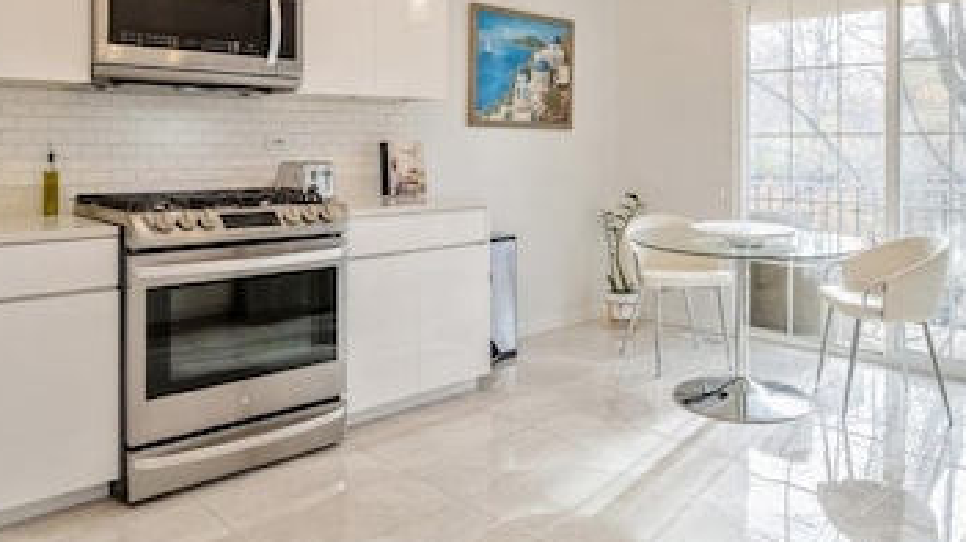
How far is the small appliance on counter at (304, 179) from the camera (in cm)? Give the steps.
Edges: (274, 179), (335, 179)
Real span: about 28.4 cm
Apparent span = 335 - 274 = 61 px
Focal length: about 750 px
Distance = focal length * real span / apparent span = 750 * 28.4 / 61 = 349.2 cm
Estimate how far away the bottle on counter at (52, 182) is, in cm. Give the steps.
Edges: (51, 148), (50, 217)
Real span: about 26.0 cm
Apparent span = sqrt((51 - 50)^2 + (217 - 148)^2) = 69 px
Distance = focal length * real span / apparent span = 750 * 26.0 / 69 = 282.6 cm
